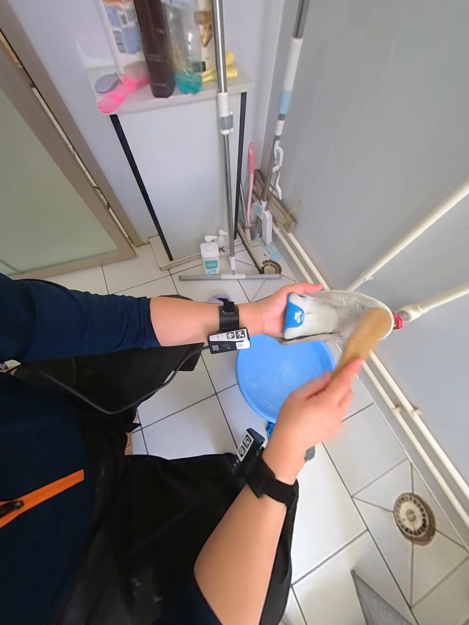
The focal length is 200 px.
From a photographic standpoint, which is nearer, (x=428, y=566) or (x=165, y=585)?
(x=165, y=585)

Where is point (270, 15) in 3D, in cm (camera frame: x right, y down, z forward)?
(9.3, -77.4, 51.9)

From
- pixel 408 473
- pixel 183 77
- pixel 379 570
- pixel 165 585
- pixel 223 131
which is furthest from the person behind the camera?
pixel 408 473

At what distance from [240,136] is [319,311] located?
57.4cm

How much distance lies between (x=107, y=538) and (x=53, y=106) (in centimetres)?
107.6

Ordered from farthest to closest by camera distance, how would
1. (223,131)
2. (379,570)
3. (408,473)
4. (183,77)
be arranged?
1. (408,473)
2. (379,570)
3. (223,131)
4. (183,77)

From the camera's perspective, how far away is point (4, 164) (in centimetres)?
69.2

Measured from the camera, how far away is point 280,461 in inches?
10.69

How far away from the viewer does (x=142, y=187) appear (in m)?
0.772

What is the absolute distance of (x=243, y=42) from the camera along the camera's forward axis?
50.7 cm

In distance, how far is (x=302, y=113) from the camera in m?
0.640

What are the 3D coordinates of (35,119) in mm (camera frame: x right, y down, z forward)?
(-569, -554, 571)

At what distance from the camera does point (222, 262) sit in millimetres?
1077

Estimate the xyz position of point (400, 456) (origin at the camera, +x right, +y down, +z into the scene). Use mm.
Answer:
(629, 549, 757)

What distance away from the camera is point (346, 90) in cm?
61.9

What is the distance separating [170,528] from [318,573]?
696 mm

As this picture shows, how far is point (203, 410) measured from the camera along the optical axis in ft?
2.610

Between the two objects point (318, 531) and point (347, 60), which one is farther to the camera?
point (318, 531)

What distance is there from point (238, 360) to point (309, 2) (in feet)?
3.023

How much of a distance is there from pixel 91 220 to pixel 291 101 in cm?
87.4

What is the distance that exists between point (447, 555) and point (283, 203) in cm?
140.2

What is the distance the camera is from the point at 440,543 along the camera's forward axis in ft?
2.208
